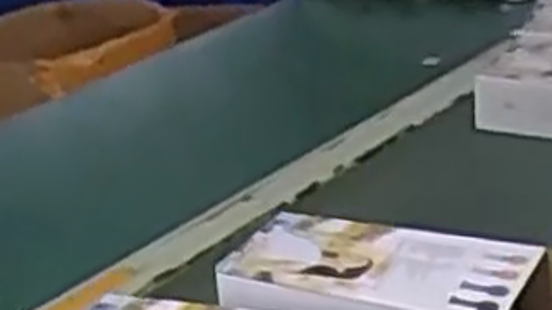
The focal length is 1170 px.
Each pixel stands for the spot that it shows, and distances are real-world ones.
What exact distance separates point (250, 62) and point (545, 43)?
0.506m

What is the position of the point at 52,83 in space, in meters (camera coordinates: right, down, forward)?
(-0.472, -0.151, 2.479)

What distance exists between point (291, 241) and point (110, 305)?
130mm

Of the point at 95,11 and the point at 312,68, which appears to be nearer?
the point at 312,68

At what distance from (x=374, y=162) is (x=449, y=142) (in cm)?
8.0

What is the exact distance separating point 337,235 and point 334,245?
0.044 feet

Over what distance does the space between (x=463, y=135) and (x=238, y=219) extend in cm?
24.7

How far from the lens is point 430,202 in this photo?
1.046 meters

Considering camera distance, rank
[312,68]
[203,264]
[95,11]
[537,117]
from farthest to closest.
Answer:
[95,11]
[312,68]
[537,117]
[203,264]

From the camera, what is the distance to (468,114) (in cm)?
107.3

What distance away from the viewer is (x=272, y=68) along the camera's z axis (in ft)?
5.083

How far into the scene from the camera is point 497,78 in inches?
41.69

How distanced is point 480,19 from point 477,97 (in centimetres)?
44.0

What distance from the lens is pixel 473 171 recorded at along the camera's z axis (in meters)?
1.057

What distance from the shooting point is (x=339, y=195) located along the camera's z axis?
0.979 m

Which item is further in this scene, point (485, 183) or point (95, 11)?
point (95, 11)

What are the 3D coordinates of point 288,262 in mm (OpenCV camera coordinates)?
(8, 69, 751)

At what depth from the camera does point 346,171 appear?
0.992 meters

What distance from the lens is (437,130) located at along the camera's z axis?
1063 mm

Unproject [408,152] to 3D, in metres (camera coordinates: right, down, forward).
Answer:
(0.118, -0.002, 1.055)

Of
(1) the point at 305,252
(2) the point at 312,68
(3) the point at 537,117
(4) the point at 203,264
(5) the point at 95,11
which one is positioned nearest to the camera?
(1) the point at 305,252

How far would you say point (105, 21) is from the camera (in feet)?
8.951
